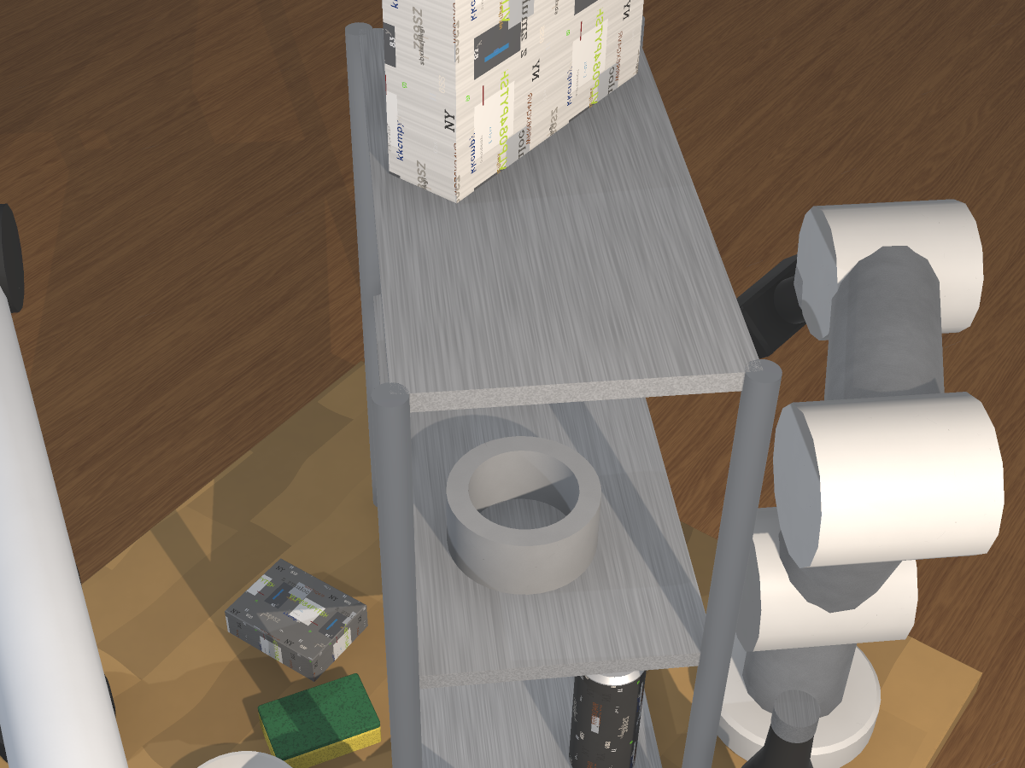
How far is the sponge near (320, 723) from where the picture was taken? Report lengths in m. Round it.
Roughly 1.2 metres
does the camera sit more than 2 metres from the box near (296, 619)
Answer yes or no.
No
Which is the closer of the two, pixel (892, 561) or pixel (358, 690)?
Pixel (892, 561)
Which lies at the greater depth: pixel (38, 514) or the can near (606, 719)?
The can near (606, 719)
